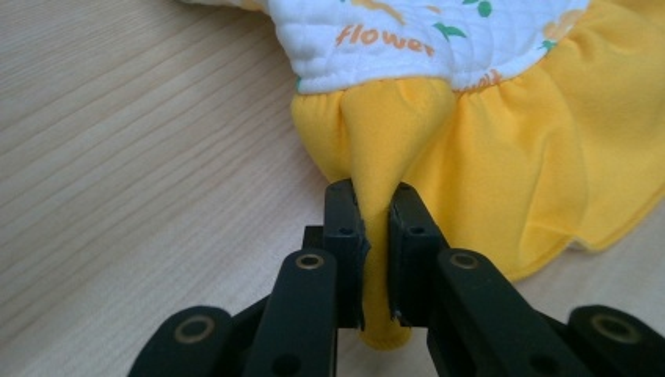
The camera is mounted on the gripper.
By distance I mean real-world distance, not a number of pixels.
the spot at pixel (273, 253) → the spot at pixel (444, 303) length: 6.7 centimetres
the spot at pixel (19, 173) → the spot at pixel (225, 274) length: 8.7 centimetres
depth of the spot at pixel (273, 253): 11.7 centimetres
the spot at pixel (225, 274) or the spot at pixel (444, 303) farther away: the spot at pixel (225, 274)
